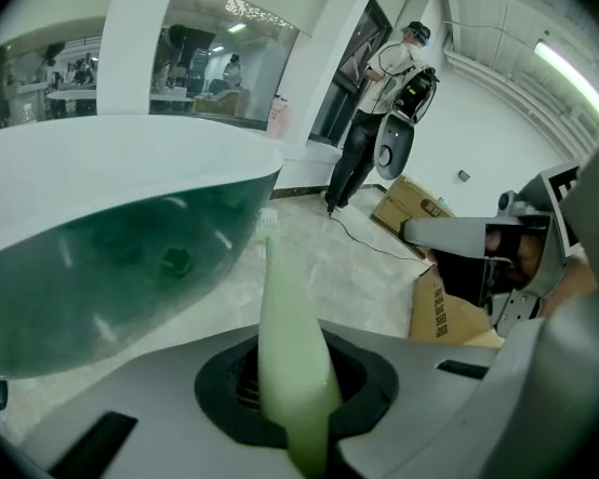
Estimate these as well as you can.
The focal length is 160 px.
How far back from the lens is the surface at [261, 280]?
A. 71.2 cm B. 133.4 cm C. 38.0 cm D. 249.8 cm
A.
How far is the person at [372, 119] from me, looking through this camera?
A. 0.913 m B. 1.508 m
A.
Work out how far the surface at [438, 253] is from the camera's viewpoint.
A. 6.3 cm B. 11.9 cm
B.
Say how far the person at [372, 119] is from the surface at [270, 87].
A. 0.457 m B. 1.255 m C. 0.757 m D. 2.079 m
C.
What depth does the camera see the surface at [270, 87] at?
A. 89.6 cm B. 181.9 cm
A.
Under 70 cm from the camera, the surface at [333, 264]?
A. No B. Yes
A.
